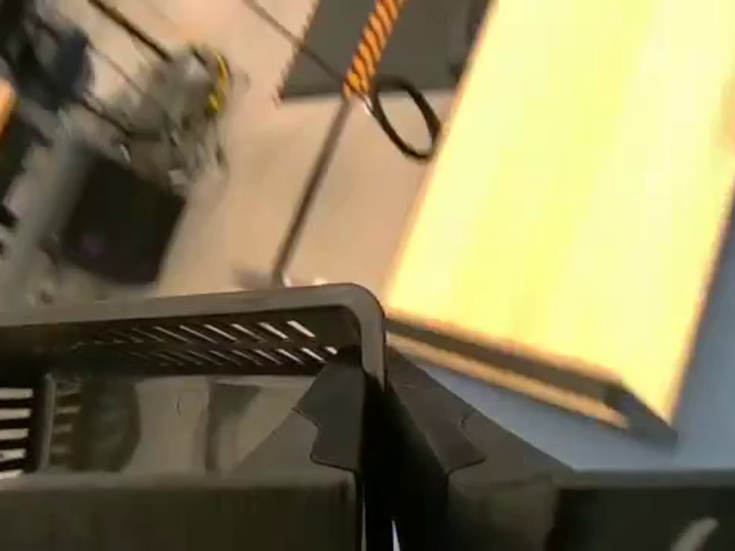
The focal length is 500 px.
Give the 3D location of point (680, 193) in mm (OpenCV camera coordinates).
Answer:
(185, -48, 306)

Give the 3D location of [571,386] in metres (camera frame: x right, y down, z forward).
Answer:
(0.124, 0.068, 0.311)

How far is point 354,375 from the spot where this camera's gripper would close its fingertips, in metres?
0.03

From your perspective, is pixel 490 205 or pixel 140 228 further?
pixel 140 228

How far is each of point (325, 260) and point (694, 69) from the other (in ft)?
4.86

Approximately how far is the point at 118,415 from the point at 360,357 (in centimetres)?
13.4

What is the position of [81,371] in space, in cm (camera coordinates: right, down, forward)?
(-10.9, 3.7, 18.1)

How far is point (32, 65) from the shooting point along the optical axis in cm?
231.5

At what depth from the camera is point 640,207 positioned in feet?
1.04

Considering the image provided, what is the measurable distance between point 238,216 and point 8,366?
2014 mm

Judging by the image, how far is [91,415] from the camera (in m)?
0.19

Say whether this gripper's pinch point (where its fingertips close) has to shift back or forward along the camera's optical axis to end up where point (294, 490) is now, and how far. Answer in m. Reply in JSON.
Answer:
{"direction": "back", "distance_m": 0.075}

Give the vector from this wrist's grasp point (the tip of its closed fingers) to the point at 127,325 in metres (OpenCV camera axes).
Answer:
(-0.066, -0.007, 0.018)

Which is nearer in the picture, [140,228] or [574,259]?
[574,259]

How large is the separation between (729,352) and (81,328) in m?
0.34

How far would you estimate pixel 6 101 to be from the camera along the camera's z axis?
2045 mm

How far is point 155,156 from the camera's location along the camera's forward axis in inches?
102.59

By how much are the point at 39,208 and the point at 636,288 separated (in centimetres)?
247.1

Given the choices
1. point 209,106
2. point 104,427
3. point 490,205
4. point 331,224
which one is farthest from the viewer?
point 209,106

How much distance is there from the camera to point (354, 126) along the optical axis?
192.1 cm

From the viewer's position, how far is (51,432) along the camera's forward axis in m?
0.19

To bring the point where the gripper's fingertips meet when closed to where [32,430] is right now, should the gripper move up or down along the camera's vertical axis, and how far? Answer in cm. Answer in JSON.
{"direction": "down", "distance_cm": 4.2}

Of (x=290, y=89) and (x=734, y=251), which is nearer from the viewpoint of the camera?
(x=734, y=251)

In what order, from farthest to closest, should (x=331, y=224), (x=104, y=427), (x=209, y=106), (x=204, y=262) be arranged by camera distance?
(x=209, y=106) → (x=204, y=262) → (x=331, y=224) → (x=104, y=427)

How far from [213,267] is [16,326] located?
2.04 meters

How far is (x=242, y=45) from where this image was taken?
265.2cm

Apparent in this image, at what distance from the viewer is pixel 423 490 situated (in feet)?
0.23
